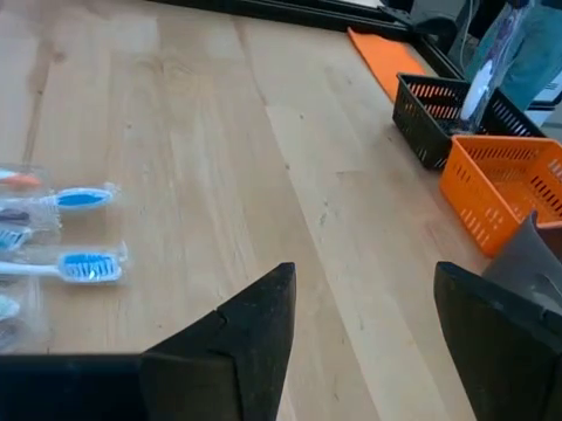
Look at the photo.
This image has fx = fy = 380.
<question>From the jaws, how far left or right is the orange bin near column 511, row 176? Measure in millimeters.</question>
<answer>right: 195 mm</answer>
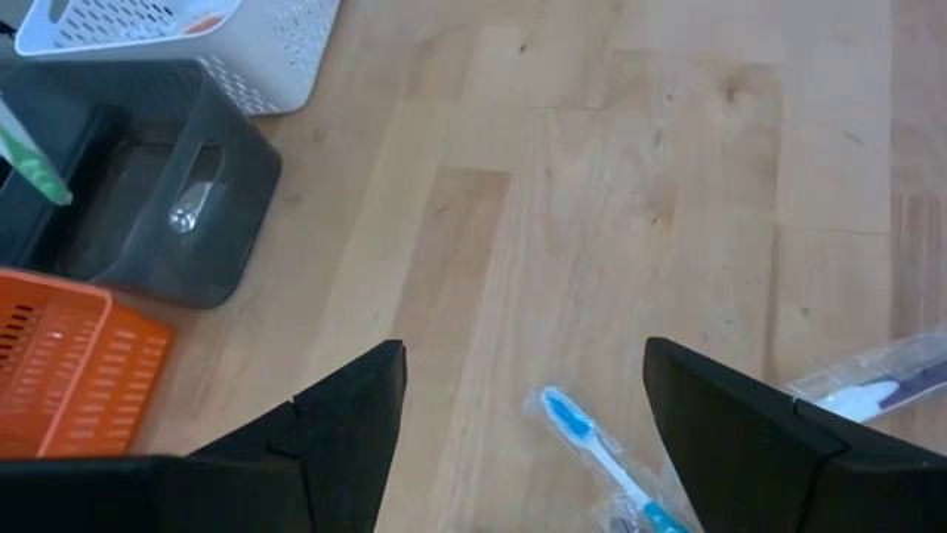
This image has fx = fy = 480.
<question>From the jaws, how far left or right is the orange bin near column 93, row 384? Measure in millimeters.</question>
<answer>left: 221 mm</answer>
